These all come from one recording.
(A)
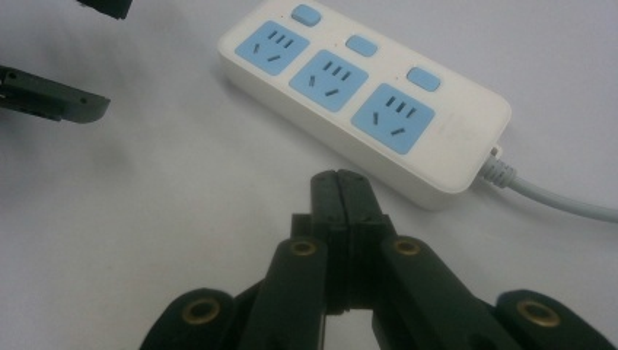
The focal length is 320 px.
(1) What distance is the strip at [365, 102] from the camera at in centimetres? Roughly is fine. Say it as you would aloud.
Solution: seventeen centimetres
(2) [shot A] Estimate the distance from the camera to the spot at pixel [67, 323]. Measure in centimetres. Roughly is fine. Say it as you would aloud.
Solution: sixteen centimetres
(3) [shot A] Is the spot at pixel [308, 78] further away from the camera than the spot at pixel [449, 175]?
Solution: yes
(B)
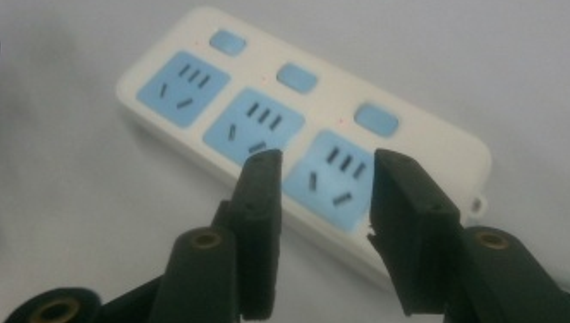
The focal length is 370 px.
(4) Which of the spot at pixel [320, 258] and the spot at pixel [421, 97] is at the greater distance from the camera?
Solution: the spot at pixel [421, 97]
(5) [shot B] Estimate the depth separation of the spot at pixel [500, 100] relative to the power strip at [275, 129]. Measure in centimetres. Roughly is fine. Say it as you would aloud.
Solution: three centimetres
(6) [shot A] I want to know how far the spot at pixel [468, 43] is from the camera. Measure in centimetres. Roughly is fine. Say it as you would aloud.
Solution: twenty-three centimetres
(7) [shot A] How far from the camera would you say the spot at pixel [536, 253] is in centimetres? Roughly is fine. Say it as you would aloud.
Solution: seventeen centimetres
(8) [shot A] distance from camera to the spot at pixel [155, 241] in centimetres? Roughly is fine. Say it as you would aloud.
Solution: seventeen centimetres
